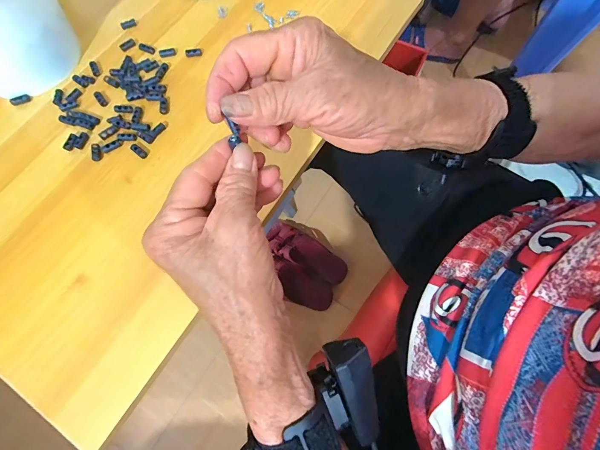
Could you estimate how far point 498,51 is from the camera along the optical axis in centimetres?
105.6

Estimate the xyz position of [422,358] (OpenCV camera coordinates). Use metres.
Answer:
(0.104, 0.113, 0.277)

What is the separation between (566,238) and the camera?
0.226m

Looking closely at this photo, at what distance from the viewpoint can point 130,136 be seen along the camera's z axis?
34.6 centimetres

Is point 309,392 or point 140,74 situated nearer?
point 309,392

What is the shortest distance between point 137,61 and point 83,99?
7.5 centimetres

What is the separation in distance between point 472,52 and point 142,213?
106.2cm

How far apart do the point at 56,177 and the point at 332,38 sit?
311mm

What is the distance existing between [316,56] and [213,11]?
30.5 cm

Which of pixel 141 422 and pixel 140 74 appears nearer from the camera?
pixel 140 74

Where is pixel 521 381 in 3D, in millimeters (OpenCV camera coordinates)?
(128, 91, 190)

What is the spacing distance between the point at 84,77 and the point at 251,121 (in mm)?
305

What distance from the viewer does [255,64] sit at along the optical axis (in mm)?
190

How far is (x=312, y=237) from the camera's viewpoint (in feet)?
2.624

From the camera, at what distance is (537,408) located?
17.4 cm

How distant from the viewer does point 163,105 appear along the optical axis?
0.360 m

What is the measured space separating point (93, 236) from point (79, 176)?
0.070 m

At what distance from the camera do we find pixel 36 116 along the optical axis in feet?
1.182

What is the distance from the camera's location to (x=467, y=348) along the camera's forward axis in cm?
23.6

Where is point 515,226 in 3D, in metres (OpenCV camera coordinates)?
(0.188, 0.002, 0.286)

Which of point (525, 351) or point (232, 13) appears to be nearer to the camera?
point (525, 351)

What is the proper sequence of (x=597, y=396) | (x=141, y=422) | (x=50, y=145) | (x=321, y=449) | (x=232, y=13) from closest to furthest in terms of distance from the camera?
(x=597, y=396) < (x=321, y=449) < (x=50, y=145) < (x=232, y=13) < (x=141, y=422)

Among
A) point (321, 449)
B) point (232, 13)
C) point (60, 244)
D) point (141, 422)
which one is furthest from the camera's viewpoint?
point (141, 422)
